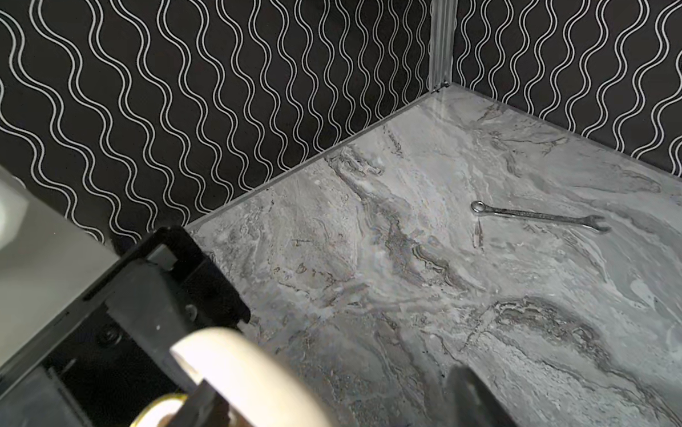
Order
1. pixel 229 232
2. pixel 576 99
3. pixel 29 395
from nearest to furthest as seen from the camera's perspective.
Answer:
1. pixel 29 395
2. pixel 229 232
3. pixel 576 99

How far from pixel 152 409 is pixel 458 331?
1.296 ft

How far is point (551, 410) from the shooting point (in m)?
0.39

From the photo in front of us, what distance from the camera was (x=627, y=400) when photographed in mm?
386

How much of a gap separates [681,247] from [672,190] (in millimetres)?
109

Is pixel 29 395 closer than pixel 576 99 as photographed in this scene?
Yes

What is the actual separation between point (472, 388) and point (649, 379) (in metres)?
0.43

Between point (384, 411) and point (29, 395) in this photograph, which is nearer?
point (29, 395)

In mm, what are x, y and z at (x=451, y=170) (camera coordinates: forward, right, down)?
(633, 182, -70)

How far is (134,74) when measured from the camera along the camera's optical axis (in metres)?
0.49

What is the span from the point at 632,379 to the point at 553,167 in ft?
1.03

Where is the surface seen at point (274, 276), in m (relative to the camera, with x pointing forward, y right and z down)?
(0.523, -0.090, 0.076)

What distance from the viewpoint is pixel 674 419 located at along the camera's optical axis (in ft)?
1.22

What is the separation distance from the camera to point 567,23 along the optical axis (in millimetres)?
622

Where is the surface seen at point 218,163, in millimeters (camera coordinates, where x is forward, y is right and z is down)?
(638, -206, -81)

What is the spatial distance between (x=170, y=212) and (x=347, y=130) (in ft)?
1.21

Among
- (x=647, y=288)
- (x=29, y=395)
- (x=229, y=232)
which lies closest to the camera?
(x=29, y=395)

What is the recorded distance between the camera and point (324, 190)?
0.63m

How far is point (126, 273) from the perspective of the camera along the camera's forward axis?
147 millimetres

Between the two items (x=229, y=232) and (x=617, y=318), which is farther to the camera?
(x=229, y=232)

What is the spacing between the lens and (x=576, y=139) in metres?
0.66

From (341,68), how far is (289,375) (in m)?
0.67

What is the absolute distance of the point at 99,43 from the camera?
446 mm
